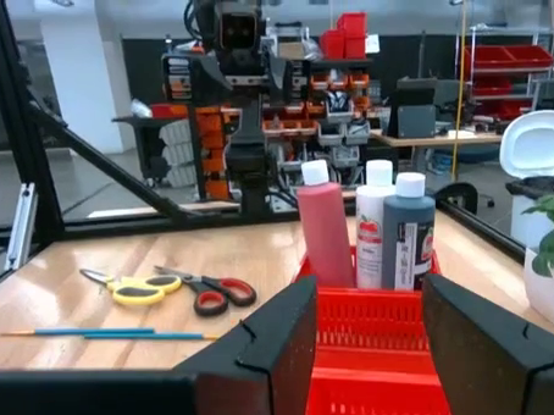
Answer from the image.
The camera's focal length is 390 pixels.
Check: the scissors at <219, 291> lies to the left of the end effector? yes
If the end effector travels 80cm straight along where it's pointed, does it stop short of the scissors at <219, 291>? no
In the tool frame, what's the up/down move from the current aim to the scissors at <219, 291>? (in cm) down 19.6cm
